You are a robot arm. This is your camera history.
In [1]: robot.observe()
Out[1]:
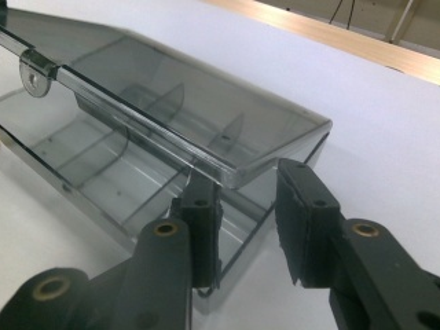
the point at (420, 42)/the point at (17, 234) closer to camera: the point at (17, 234)
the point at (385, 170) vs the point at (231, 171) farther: the point at (385, 170)
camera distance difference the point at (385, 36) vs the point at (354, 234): 1237 mm
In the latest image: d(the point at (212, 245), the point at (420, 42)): 1554 mm
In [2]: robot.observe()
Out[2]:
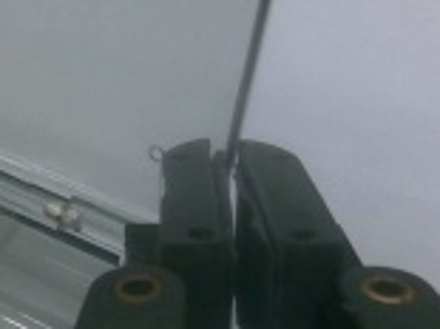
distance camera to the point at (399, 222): 177 mm
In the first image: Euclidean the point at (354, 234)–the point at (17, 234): 190 mm
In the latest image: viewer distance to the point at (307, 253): 74 mm
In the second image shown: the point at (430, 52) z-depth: 219 mm
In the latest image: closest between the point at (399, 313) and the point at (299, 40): the point at (399, 313)
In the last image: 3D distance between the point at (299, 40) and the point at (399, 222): 76 mm
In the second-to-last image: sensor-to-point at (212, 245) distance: 75 mm
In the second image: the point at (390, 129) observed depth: 198 mm
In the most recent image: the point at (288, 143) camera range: 193 mm
